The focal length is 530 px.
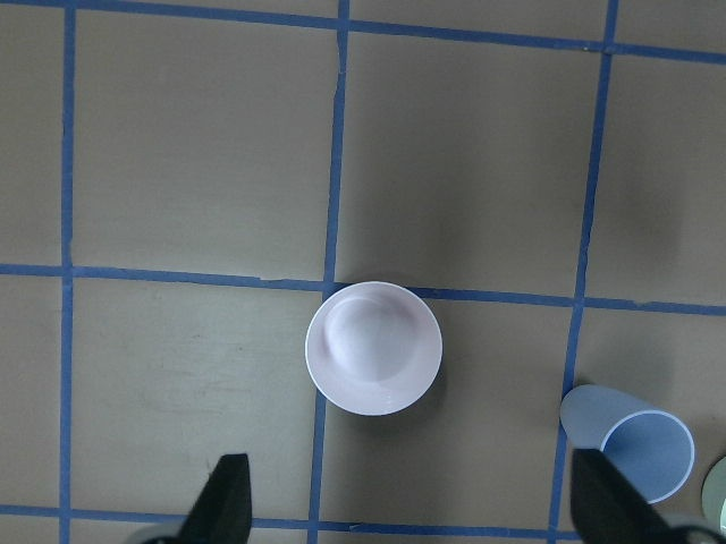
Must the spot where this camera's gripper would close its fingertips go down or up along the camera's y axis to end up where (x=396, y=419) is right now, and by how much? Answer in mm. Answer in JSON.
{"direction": "down", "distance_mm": 84}

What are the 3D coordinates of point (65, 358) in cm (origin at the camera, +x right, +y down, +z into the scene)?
(-28.1, 7.9, 49.1)

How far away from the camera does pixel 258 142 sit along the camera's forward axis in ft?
1.57

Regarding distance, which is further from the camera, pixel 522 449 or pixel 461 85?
pixel 522 449

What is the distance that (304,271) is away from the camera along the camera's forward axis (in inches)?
19.36

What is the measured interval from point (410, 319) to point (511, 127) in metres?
0.20

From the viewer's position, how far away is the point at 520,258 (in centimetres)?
49.9

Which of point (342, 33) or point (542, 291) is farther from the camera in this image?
point (542, 291)

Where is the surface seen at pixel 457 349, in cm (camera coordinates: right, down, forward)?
(8.8, 7.3, 50.6)

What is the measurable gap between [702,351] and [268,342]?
424mm

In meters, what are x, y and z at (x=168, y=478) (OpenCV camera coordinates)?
(-0.190, 0.198, 0.507)

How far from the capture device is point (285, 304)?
494mm

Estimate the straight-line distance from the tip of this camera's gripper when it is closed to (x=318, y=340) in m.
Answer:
0.33

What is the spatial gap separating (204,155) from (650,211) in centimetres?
42.0

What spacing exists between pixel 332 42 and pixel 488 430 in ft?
1.29

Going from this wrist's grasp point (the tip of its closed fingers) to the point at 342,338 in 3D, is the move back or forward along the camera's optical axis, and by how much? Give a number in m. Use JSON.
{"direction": "forward", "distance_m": 0.338}

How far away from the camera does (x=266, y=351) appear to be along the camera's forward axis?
0.50 meters

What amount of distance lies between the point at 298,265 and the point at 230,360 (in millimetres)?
111

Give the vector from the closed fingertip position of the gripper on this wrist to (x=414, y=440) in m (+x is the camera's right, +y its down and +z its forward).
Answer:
(0.035, 0.105, 0.353)

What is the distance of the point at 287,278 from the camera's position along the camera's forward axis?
1.614 ft

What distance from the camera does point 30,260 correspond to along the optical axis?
48.0cm

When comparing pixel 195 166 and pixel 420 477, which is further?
pixel 420 477

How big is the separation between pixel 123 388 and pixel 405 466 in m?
0.28

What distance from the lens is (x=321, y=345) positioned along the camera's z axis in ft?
1.61

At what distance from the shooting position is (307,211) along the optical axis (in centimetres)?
48.6
